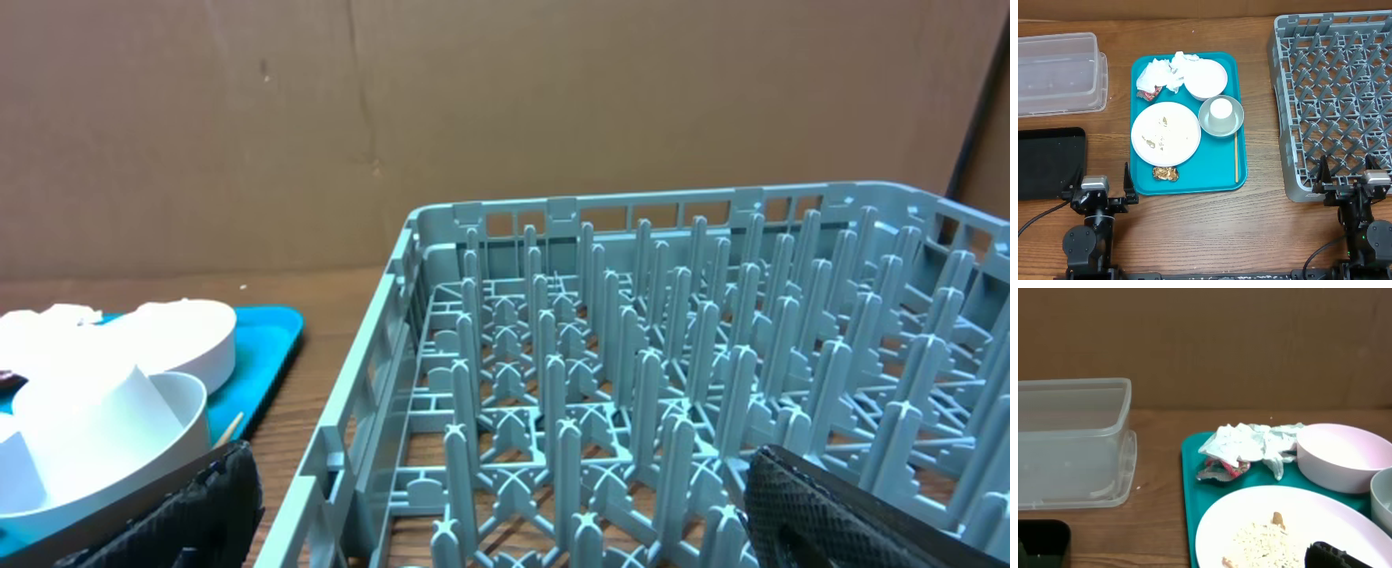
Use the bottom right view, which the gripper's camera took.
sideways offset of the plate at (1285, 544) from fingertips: 118 mm to the right
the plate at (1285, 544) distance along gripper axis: 151 mm
